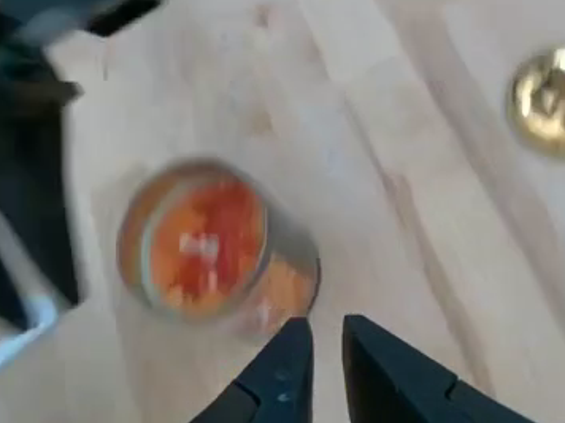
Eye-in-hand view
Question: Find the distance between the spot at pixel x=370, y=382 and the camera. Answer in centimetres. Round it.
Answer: roughly 8 centimetres

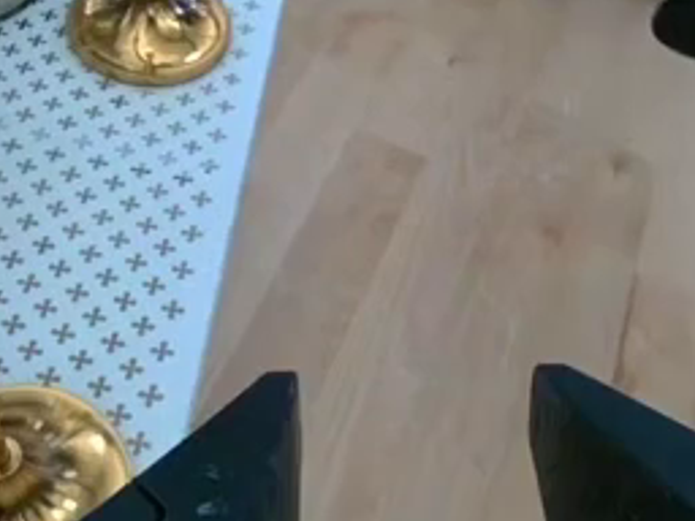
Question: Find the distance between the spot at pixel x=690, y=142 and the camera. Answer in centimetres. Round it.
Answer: roughly 61 centimetres

